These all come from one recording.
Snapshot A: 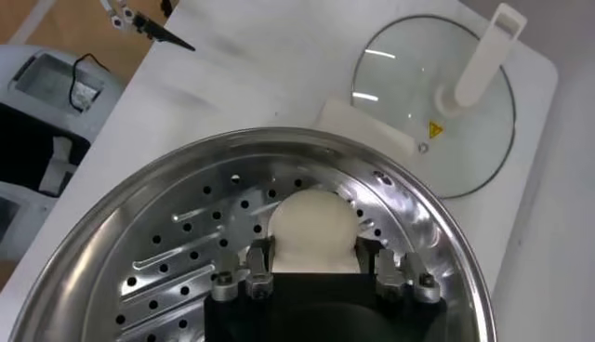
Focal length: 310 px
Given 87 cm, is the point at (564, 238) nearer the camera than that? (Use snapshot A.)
Yes.
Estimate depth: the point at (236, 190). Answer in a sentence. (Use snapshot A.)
I'd say 25.8 cm.
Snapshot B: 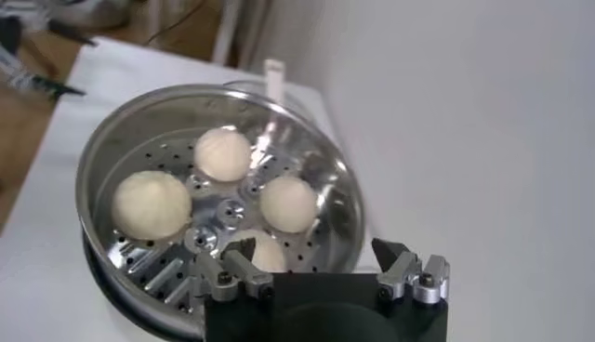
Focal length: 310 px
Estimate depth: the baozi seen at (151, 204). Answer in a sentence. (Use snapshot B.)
The baozi seen at (151, 204) sits about 30.2 cm away.
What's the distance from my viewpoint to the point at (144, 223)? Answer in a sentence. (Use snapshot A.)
It's roughly 23.9 cm from the lens.
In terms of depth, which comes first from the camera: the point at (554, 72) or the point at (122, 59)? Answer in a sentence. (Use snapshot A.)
The nearer one is the point at (554, 72).
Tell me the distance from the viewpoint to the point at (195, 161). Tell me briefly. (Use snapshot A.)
Roughly 19.0 cm from the viewpoint.
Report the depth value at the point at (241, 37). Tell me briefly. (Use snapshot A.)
Approximately 43.1 cm.
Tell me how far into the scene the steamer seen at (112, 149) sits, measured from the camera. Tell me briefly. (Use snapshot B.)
About 32.9 cm from the camera.
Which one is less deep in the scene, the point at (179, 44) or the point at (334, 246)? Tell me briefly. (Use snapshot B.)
The point at (334, 246), it seems.
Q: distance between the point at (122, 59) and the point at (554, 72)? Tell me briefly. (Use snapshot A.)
Somewhere around 124.6 cm.
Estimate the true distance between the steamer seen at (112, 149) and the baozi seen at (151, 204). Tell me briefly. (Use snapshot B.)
Straight line: 8.4 cm.
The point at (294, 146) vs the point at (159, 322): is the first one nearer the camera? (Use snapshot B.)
No.
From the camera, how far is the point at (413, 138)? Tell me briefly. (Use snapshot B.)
56.9 cm from the camera.
